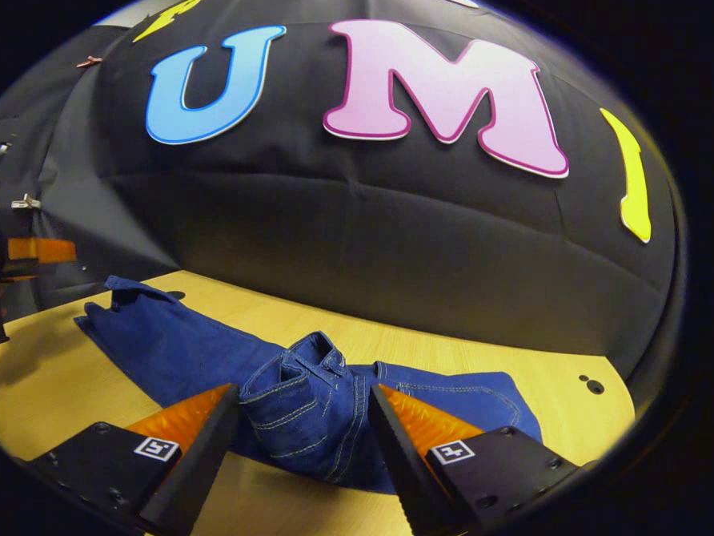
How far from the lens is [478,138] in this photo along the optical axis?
0.920 feet

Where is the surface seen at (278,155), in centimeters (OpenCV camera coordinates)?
(-11.6, -20.4, 35.7)

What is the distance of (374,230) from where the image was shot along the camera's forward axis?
0.384 metres

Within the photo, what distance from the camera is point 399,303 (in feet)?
1.423

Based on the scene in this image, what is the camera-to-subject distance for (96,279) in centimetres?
48.0

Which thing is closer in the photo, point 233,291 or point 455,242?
point 455,242

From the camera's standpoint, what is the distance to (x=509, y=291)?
0.362m

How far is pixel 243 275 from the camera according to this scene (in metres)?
0.504

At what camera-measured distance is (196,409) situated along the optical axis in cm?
8.9

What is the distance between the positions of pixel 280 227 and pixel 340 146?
18.9 cm

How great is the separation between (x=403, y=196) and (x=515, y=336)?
13.40 inches

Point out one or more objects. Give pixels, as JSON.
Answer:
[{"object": "wooden desk", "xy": [46, 386]}, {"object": "jeans", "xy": [302, 386]}]

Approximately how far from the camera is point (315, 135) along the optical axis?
331 mm

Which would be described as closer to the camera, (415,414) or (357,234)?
(415,414)

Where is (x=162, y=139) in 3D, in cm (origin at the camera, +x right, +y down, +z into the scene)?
(-36.9, -31.2, 34.3)

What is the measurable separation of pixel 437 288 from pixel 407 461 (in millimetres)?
351

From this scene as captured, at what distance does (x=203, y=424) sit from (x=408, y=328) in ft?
1.356
